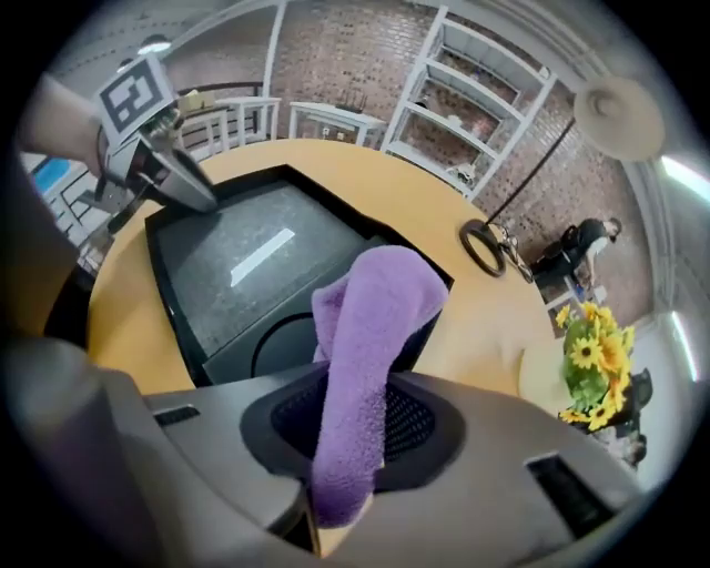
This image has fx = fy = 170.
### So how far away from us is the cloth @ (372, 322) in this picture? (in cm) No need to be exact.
9

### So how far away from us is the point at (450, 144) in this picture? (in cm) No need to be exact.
142

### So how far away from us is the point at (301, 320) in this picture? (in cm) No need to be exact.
12

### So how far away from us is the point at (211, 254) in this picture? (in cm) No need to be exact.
14

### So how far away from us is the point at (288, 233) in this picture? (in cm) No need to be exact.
18

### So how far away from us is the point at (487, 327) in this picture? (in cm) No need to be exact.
21

